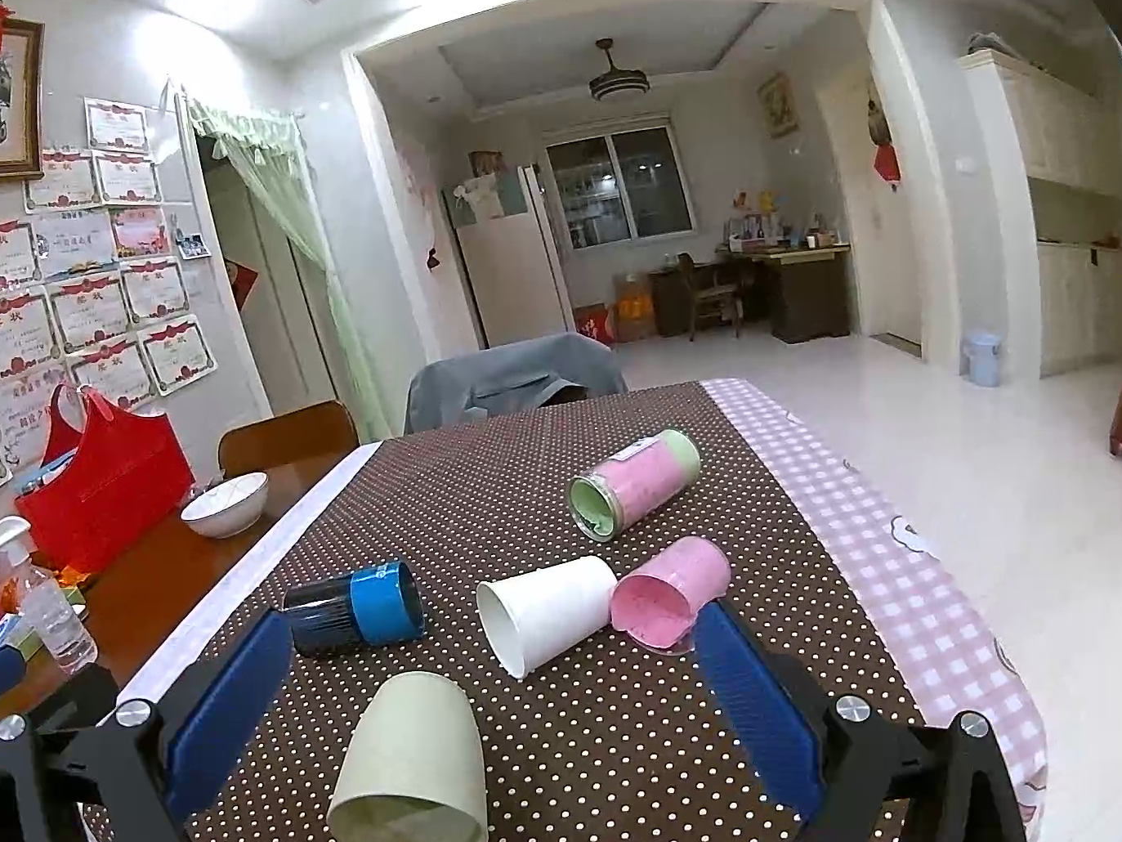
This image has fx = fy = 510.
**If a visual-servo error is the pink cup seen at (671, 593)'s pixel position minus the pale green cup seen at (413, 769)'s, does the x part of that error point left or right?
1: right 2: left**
1

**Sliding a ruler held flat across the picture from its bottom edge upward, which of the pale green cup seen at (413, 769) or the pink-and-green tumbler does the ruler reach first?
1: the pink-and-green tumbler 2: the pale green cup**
2

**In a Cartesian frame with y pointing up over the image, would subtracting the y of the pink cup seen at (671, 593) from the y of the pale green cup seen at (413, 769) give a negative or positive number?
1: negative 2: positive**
1

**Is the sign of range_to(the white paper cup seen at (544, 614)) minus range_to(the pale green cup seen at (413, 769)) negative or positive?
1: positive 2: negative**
1

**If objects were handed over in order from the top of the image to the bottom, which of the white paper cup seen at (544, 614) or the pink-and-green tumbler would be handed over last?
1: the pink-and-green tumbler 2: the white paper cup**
2

